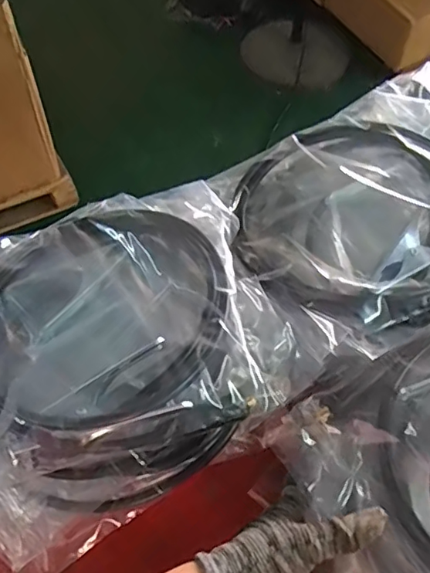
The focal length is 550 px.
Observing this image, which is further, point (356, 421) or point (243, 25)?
point (243, 25)

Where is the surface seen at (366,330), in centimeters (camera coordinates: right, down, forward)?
(12.5, 3.7, 45.4)

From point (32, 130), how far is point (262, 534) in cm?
133.5

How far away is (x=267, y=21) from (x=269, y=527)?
1.806 metres

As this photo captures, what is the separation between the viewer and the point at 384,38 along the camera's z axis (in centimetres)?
173.2

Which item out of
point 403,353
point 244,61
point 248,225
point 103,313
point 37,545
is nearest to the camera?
point 37,545

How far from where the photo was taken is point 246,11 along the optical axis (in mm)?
1868

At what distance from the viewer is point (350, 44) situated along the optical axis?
1775 mm

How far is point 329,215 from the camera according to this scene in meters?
0.521

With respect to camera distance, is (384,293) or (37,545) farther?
(384,293)

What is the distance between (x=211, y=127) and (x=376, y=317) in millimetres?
1510

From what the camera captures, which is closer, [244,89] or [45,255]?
[45,255]

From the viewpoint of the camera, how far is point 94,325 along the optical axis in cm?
47.9

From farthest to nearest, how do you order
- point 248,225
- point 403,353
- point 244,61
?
point 244,61, point 248,225, point 403,353

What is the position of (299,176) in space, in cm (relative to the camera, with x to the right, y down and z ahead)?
(8.6, -11.3, 57.4)

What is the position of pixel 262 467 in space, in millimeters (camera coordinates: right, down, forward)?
(42, 163, 485)

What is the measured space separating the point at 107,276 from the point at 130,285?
2.2cm

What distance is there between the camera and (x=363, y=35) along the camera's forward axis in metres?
1.745

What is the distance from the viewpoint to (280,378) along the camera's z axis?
1.436 ft

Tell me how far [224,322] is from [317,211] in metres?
0.163

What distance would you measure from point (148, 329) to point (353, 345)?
170 mm

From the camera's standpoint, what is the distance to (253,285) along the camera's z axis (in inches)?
18.96

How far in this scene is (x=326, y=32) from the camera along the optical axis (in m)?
1.778
